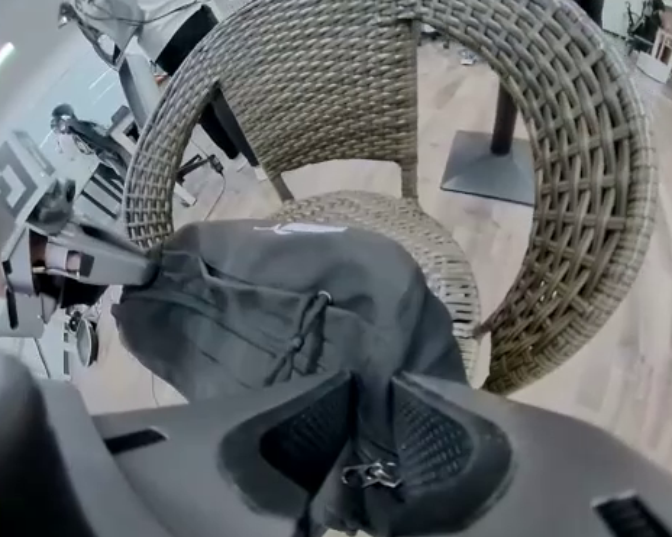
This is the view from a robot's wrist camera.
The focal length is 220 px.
The camera is separated from the surface at x=304, y=180 by 104.4 centimetres.
Measured from the camera, the closer of the surface at x=565, y=288 and the surface at x=426, y=240 is the surface at x=565, y=288.
The distance between the lens and the surface at x=412, y=230 is 27.1 centimetres.
Weighing the surface at x=559, y=246 against the surface at x=519, y=339 for camera distance, the nearer is the surface at x=559, y=246.
From the look of it, the surface at x=244, y=109 is 27.5 centimetres from the camera.
